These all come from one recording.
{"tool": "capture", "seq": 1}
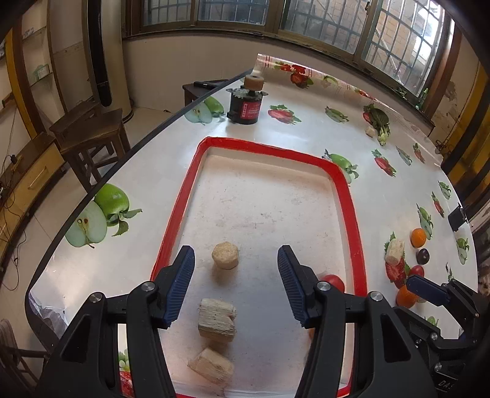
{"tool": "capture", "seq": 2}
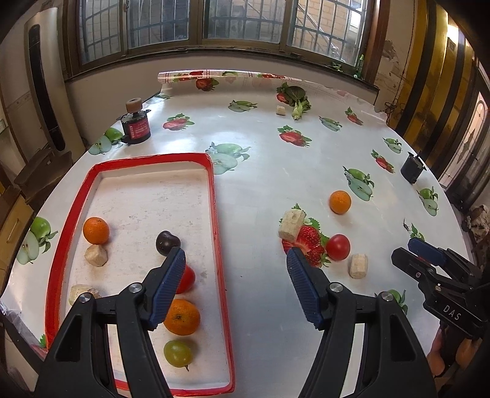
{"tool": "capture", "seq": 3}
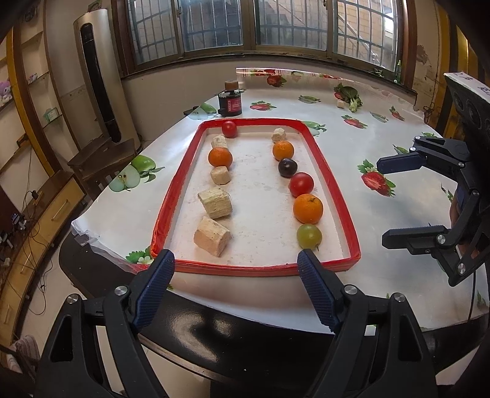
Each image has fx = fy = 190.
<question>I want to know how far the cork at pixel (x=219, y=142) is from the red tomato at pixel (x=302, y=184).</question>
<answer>approximately 5.9in</answer>
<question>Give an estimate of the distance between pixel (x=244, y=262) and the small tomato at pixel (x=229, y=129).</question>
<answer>approximately 10.0in</answer>
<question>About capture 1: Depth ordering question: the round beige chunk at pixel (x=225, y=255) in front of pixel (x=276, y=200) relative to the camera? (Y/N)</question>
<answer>Y</answer>
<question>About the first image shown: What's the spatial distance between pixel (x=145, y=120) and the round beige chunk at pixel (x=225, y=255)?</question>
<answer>approximately 74.2in</answer>
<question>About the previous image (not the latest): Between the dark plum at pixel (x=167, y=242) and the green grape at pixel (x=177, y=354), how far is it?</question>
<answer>approximately 4.5in</answer>
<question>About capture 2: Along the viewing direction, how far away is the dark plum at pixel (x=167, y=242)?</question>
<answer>approximately 7.3in</answer>
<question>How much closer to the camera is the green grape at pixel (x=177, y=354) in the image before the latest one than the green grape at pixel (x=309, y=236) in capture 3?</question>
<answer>2.3in</answer>
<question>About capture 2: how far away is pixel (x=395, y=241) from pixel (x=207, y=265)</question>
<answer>approximately 11.8in</answer>
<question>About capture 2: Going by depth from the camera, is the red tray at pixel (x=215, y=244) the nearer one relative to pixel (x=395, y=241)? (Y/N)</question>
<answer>Y</answer>
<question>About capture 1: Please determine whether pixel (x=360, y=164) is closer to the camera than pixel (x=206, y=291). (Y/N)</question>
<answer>N</answer>
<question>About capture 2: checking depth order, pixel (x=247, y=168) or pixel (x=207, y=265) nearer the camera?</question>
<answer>pixel (x=207, y=265)</answer>
